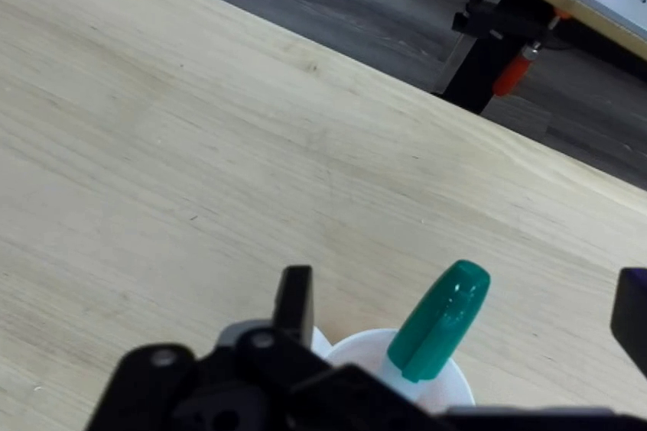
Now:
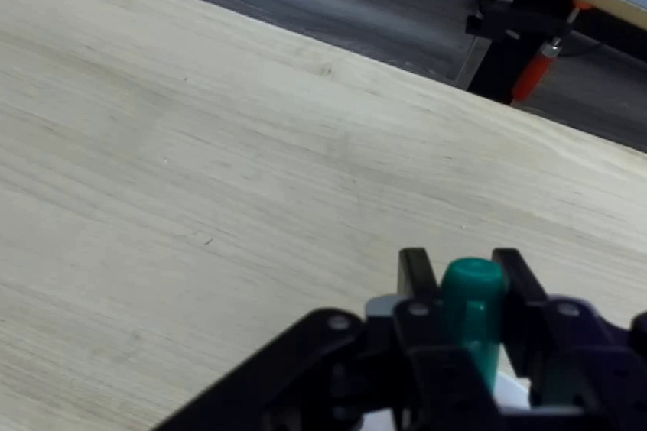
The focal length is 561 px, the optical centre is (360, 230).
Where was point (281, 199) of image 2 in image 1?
[262, 184]
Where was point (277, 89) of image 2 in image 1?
[265, 82]
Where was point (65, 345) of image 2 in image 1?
[61, 300]
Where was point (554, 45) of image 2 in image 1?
[534, 48]
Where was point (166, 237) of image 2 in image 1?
[156, 210]
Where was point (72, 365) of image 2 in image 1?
[66, 318]
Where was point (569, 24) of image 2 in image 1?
[549, 30]
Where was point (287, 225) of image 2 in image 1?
[265, 208]
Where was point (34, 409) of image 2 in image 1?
[32, 353]
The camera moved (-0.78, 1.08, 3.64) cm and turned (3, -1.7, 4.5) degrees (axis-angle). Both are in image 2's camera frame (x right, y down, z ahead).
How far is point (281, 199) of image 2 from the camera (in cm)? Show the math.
Match in image 1: (262, 184)
Lens distortion: small
Without the rotation = (262, 184) rotated by (-3, 1.7, -4.5) degrees = (277, 221)
Shift in y = 221 - 199 = 22 px
Pixels from centre = 221 - 230 = -9 px
Depth = (focal length · move down - pixels from centre · move ahead) / shift = (561 · 1.08 - (-9) · 3.64) / 22 = (605.88 - (-32.76)) / 22 = 638.64 / 22 = 29.0 cm
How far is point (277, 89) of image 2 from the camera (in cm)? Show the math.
Match in image 1: (265, 82)
Lens distortion: small
Without the rotation = (265, 82) rotated by (-3, 1.7, -4.5) degrees = (273, 121)
Shift in y = 121 - 89 = 32 px
Pixels from centre = 121 - 230 = -109 px
Depth = (focal length · move down - pixels from centre · move ahead) / shift = (561 · 1.08 - (-109) · 3.64) / 32 = (605.88 - (-396.76)) / 32 = 1002.64 / 32 = 31.3 cm
